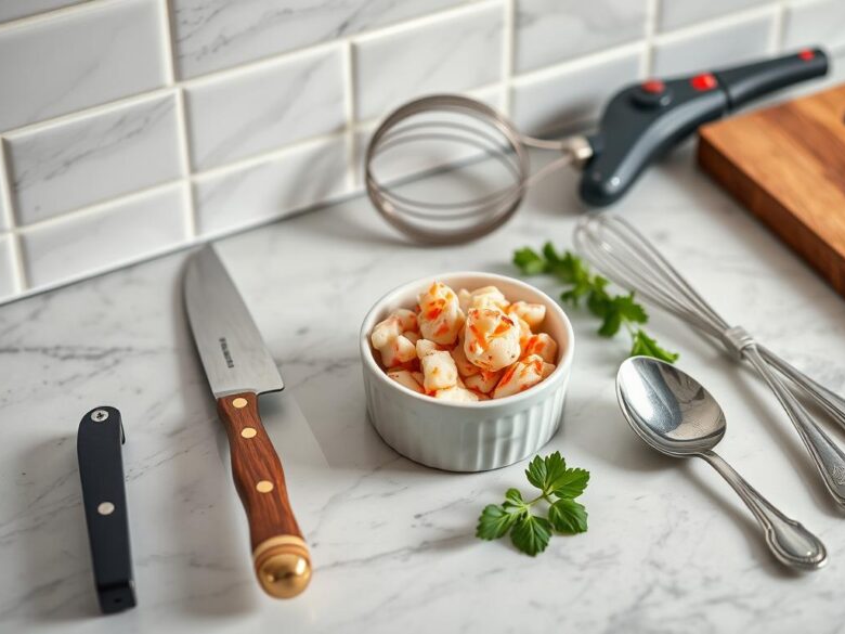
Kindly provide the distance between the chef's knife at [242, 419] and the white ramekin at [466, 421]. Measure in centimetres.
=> Roughly 11.2 centimetres.
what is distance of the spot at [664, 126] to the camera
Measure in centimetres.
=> The spot at [664, 126] sits about 112.7 centimetres away.
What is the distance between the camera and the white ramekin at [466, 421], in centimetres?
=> I'd say 92.1 centimetres.
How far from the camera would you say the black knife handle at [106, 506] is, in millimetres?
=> Maybe 895 millimetres.
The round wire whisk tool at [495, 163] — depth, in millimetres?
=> It's about 1153 millimetres away.
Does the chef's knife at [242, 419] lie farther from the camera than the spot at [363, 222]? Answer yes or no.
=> No
